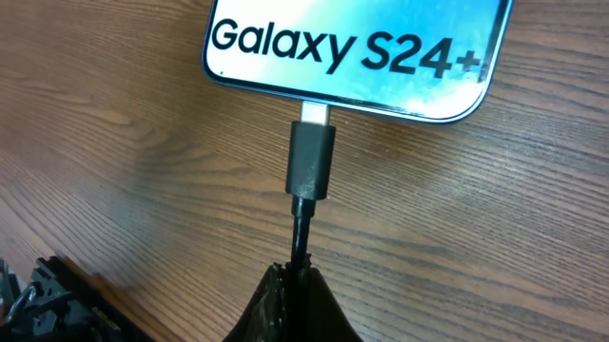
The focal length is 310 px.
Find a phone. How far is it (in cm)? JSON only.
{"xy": [392, 58], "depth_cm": 7.9}
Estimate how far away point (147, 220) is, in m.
0.341
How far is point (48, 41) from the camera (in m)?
0.470
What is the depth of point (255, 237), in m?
0.284
